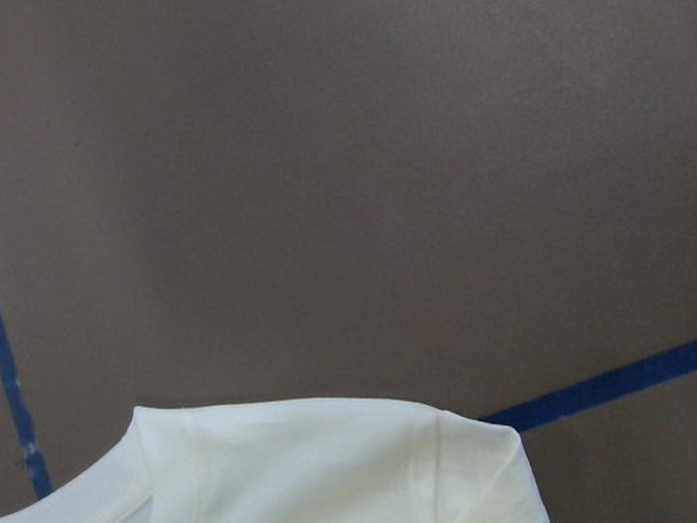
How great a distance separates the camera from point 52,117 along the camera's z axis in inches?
12.23

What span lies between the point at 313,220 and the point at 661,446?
0.16 meters

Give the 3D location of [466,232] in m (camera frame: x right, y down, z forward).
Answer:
(0.047, -0.012, 0.245)

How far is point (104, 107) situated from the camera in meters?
0.30

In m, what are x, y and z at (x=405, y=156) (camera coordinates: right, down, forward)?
(0.023, -0.043, 0.254)

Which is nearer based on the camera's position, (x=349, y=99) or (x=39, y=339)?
(x=349, y=99)

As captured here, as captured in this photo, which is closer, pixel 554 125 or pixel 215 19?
pixel 554 125

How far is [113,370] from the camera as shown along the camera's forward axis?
0.29 meters

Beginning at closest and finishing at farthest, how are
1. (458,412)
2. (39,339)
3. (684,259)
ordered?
(684,259) → (458,412) → (39,339)

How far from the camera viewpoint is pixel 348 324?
258 millimetres

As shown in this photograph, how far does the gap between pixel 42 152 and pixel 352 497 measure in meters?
0.22

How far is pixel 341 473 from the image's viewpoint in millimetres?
250

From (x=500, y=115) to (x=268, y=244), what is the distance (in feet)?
0.36

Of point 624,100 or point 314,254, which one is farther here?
point 314,254

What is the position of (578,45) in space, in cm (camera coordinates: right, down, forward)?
(8.9, -8.3, 23.5)

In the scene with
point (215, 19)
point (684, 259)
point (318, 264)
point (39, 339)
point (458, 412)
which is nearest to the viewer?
point (684, 259)

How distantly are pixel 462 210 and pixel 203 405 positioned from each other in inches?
5.47

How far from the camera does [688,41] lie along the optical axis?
22.3 cm

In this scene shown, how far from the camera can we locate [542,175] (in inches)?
9.33

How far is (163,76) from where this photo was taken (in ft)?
0.96

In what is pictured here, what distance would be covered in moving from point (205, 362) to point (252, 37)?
0.14m

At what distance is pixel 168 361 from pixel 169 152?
94 mm

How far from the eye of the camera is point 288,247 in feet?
0.88
